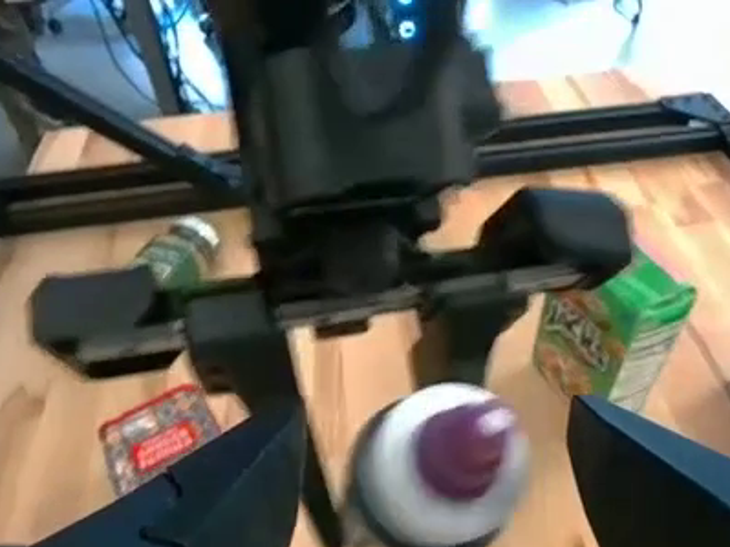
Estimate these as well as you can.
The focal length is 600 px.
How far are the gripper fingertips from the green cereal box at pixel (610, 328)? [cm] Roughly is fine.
Close to 25 centimeters.

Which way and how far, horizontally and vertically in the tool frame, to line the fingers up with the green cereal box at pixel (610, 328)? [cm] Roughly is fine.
The gripper should go 11 centimeters to the right and 6 centimeters down.

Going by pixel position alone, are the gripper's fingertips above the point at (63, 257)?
No.

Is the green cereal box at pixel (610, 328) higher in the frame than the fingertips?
Yes.

